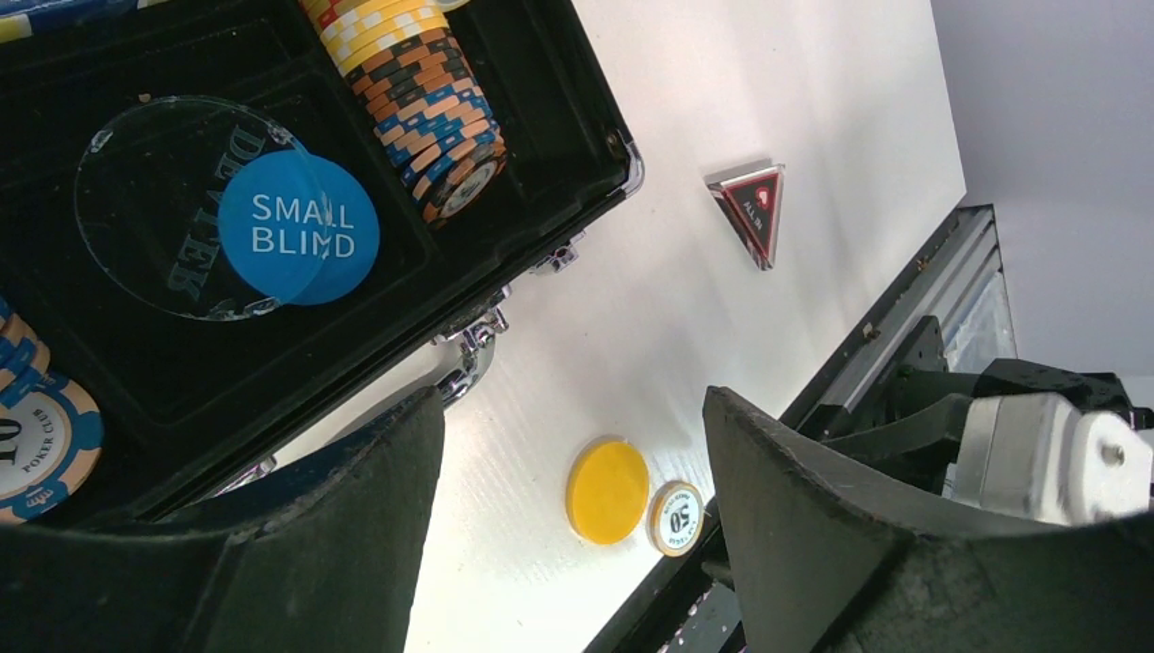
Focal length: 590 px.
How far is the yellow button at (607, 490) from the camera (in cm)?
28.6
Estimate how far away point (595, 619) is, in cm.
28.6
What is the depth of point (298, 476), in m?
0.088
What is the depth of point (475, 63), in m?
0.235
